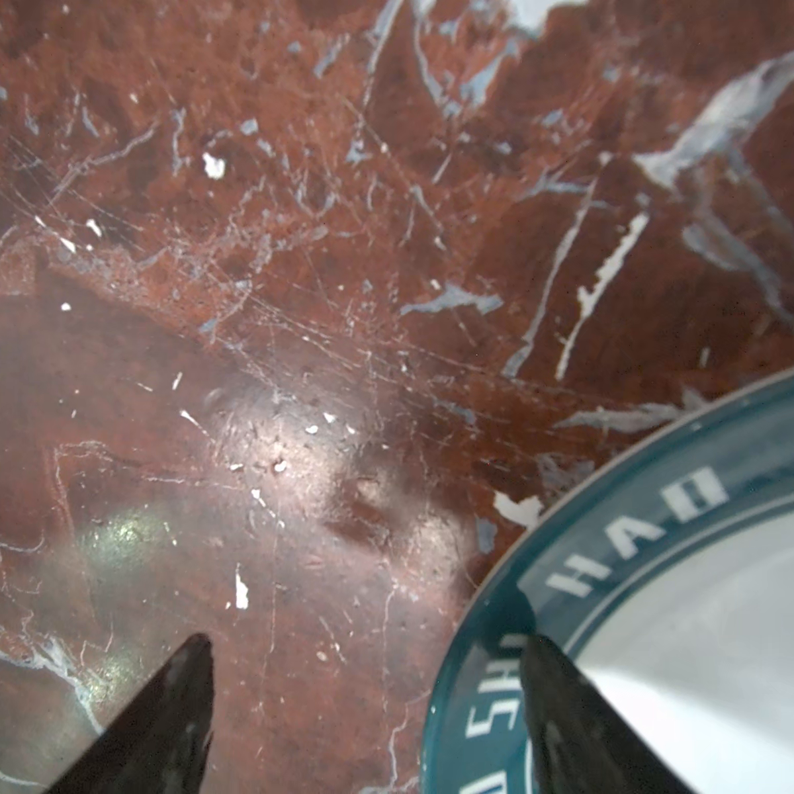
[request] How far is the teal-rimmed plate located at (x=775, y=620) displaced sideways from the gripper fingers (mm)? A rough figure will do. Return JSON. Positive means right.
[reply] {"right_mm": 82}
